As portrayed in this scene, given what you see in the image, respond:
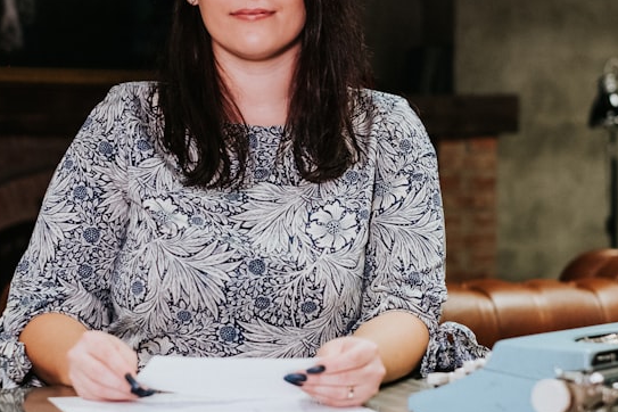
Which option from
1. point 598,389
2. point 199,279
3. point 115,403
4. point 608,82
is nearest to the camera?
point 598,389

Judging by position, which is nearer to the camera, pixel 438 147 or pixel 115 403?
pixel 115 403

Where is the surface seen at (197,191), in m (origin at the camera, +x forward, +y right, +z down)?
(1.85, -0.15, -0.02)

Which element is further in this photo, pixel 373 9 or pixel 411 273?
pixel 373 9

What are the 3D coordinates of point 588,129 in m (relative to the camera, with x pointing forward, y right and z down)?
(7.04, 1.47, -0.40)

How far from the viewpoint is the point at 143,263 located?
1822mm

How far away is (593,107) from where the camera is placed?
21.1ft

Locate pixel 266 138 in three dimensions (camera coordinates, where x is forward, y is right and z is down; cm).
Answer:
(191, -6, -10)

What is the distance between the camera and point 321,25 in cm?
194

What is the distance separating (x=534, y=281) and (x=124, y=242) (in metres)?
1.92

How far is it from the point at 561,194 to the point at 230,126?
17.3 feet

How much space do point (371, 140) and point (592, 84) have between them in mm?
5287

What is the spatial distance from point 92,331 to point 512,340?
1.59 feet

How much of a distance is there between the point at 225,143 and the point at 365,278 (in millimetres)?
272

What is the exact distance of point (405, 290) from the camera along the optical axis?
1828 mm

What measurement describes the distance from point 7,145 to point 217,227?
14.4 feet

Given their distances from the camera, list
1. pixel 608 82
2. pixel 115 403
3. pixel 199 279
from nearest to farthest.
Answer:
pixel 115 403, pixel 199 279, pixel 608 82

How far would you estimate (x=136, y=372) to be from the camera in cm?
149

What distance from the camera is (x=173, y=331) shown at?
183 centimetres

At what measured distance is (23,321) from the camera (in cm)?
177

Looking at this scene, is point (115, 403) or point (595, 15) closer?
point (115, 403)

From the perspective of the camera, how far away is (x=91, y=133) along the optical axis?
6.23 feet

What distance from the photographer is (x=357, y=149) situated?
6.26ft
